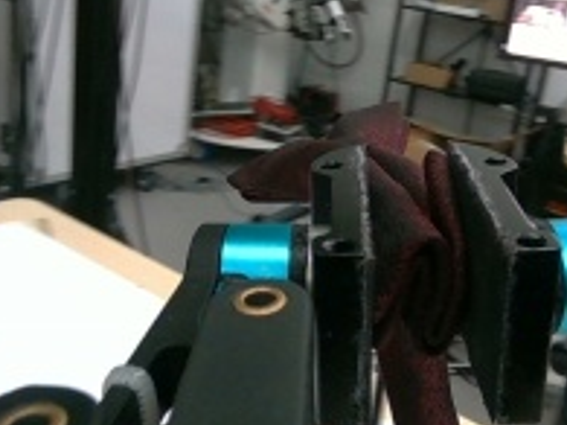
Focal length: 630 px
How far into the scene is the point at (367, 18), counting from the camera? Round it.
11 feet.

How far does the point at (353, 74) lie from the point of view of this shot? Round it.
11 feet.

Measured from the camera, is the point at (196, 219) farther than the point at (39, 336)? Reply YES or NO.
YES.

